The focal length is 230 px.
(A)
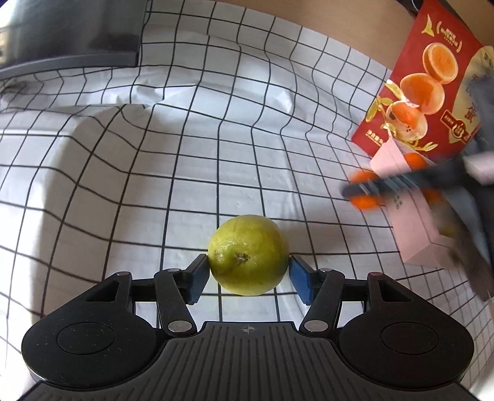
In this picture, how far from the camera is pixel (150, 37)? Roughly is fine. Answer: About 23 cm
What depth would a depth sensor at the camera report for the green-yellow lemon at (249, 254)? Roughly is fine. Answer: About 13 cm
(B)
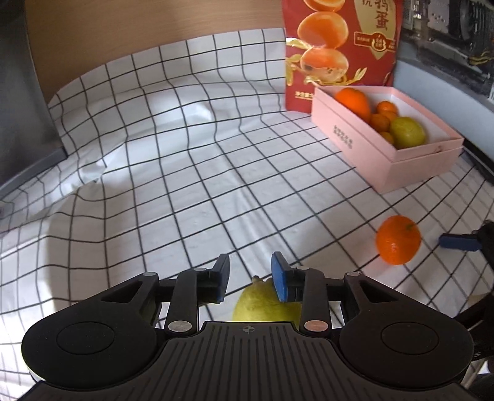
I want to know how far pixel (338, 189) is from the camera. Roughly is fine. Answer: About 27 cm
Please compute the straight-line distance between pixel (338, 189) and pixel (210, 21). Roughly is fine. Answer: About 34 cm
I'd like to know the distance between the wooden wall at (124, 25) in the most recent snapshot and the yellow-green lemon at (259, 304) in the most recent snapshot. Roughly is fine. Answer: About 41 cm
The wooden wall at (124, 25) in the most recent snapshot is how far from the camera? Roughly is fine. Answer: About 24 cm
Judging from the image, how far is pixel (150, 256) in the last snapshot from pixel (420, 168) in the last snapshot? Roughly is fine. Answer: About 35 cm
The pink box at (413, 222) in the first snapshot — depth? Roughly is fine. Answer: About 24 cm
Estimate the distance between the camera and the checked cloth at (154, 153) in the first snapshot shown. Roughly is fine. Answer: About 24 cm
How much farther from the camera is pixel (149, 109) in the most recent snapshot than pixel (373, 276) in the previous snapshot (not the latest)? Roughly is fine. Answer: 22 cm
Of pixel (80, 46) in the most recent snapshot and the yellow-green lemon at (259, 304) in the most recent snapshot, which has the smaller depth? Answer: The yellow-green lemon at (259, 304) in the most recent snapshot
